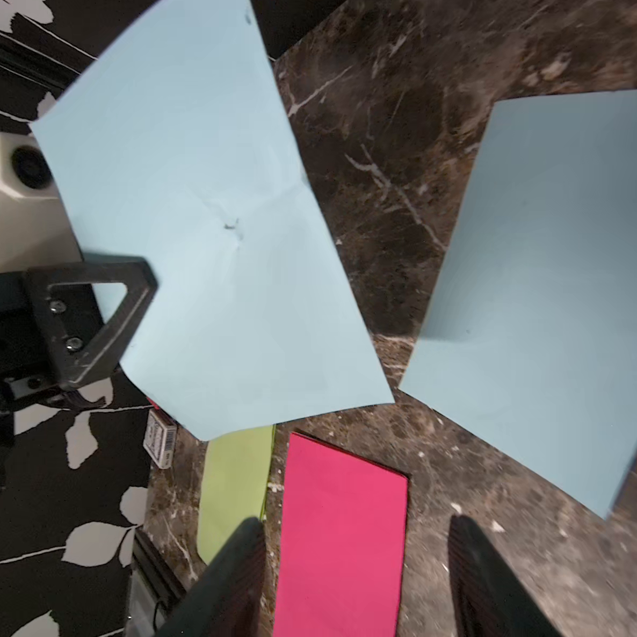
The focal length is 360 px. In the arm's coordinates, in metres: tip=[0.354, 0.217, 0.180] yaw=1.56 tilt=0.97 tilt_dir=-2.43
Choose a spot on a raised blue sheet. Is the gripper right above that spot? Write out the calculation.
Raised blue sheet: at (208, 227)
Going straight down, the gripper lands at: (550, 463)
Offset right in the image ≈ -0.073 m
Offset up in the image ≈ 0.099 m
Image right, in the arm's axes = (cos(yaw), sin(yaw)) = (cos(1.56), sin(1.56)) = (0.011, 1.000)
Image up, in the arm's axes = (-sin(yaw), cos(yaw)) = (-1.000, 0.011)
Move = offset right × image right + offset up × image up = -0.073 × (0.011, 1.000) + 0.099 × (-1.000, 0.011) = (-0.100, -0.072) m
New position = tip + move = (0.354, 0.217) + (-0.100, -0.072) = (0.254, 0.145) m
Length of the move = √((-0.100)² + (-0.072)²) = 0.123 m
Lined up (within 0.02 m)? 0.123 ≥ 0.02, so no
